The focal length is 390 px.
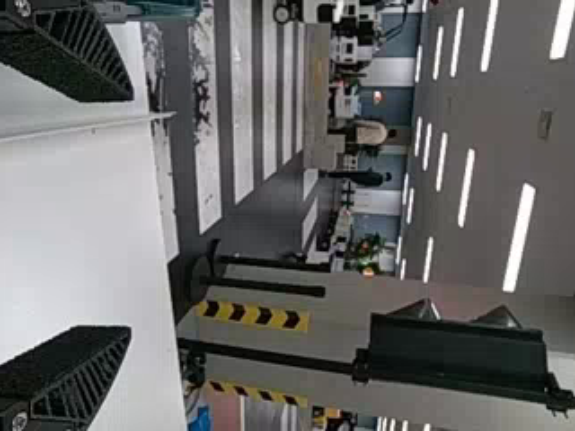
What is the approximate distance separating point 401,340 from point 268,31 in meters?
3.40

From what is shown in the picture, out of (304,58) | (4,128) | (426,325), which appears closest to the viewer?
(4,128)

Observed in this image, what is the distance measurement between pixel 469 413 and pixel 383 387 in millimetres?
554

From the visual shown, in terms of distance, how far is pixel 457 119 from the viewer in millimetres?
7257

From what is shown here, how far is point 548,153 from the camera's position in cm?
353.8

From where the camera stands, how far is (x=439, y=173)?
28.133 ft

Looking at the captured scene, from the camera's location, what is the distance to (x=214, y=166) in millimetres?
2883

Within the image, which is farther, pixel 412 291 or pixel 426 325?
pixel 412 291

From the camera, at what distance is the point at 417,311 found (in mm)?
1941

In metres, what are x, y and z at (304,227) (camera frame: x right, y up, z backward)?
(0.321, -0.222, -7.456)

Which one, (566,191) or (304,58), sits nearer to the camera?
(566,191)

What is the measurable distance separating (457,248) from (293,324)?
4.84 metres

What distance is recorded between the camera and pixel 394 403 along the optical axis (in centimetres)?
259.3

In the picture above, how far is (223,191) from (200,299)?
2.860ft

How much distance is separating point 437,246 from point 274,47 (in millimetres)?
5563

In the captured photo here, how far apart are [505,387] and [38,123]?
6.032 ft

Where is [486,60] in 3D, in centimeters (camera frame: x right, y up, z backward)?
(290.3, 227.9, -571.7)

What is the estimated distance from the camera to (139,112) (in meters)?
0.60

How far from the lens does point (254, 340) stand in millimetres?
2697

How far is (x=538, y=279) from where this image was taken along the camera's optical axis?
3551mm

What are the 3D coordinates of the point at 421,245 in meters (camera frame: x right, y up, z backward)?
(3.345, -0.743, -9.828)

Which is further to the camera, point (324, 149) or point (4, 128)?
point (324, 149)

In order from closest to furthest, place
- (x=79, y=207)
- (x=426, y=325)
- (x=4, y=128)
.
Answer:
(x=4, y=128) → (x=79, y=207) → (x=426, y=325)
